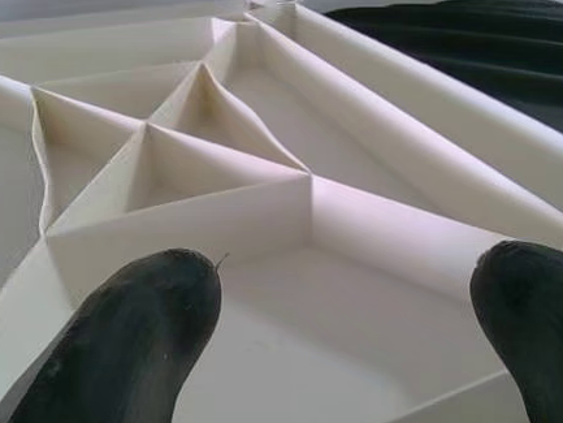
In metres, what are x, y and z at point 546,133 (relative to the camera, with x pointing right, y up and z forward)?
(0.128, 0.038, 0.252)

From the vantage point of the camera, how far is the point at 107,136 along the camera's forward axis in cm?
27.3

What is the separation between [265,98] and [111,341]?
0.319m

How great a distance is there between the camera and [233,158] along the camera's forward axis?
0.230 meters

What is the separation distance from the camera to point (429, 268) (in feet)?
0.648

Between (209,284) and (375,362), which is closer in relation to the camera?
(209,284)

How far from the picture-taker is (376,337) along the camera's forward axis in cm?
18.1

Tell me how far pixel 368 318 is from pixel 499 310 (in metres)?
0.102

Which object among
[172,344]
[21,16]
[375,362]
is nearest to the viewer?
[172,344]

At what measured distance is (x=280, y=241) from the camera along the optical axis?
0.218 m

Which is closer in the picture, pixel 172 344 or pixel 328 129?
pixel 172 344

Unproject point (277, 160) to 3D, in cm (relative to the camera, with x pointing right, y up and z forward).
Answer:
(-0.2, 2.3, 24.4)

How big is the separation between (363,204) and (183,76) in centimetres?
18.2

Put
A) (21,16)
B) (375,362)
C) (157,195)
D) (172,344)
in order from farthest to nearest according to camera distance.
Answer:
(21,16) > (157,195) > (375,362) > (172,344)

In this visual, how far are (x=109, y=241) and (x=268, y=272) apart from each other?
61mm

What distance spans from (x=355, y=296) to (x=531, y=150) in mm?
126

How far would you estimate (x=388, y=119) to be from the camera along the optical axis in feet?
0.912

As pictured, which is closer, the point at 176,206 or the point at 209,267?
the point at 209,267

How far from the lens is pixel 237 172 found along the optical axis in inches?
9.13

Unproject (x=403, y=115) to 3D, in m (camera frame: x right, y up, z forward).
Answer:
(0.061, 0.048, 0.265)

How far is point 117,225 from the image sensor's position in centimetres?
18.7

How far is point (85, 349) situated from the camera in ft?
0.208

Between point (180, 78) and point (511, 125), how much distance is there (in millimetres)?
196
